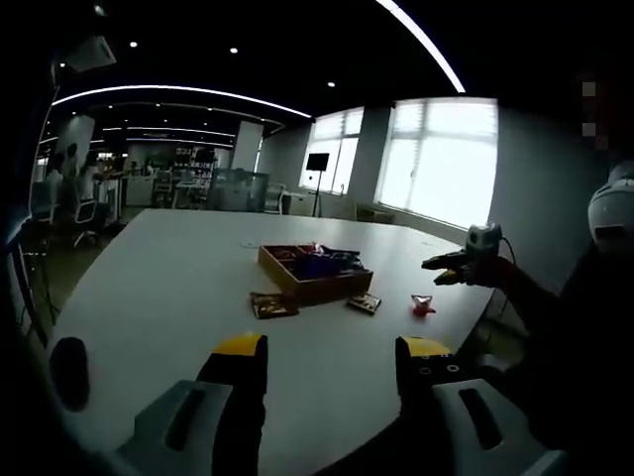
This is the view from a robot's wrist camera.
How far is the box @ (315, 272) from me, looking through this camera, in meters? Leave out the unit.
0.395

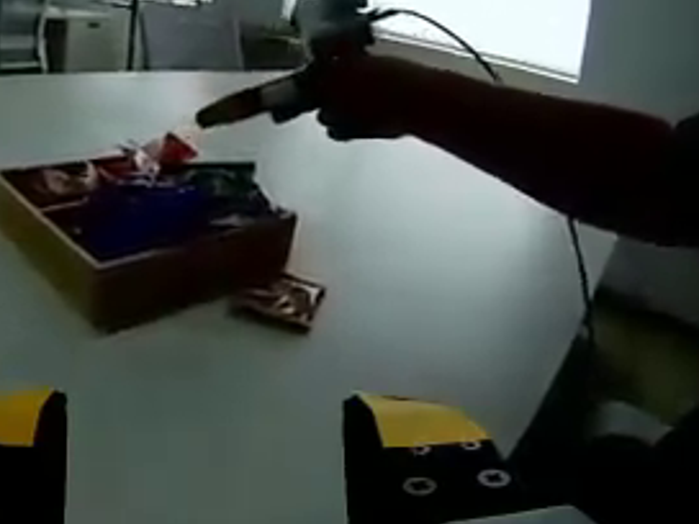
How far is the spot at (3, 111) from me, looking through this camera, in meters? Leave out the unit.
0.714

